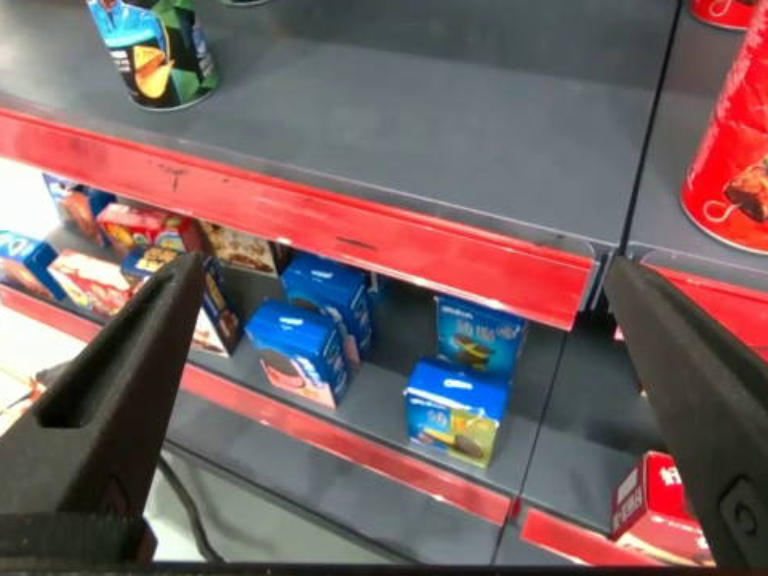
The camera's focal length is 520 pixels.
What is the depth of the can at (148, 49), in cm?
34.1
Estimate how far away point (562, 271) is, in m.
0.26
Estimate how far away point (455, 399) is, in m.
0.52
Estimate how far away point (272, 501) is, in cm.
101.1
